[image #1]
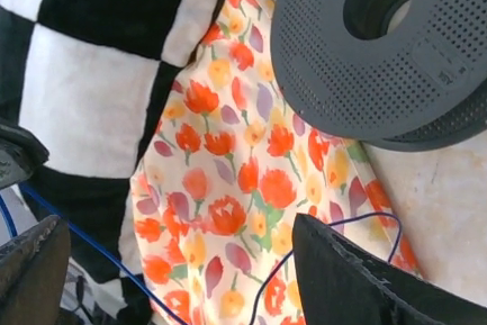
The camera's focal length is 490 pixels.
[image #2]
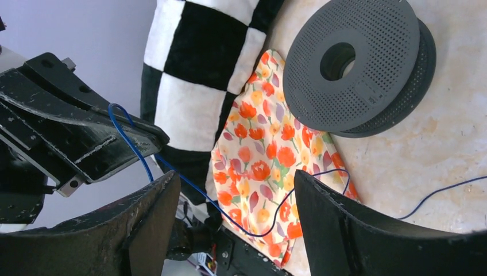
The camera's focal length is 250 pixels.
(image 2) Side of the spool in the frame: right.
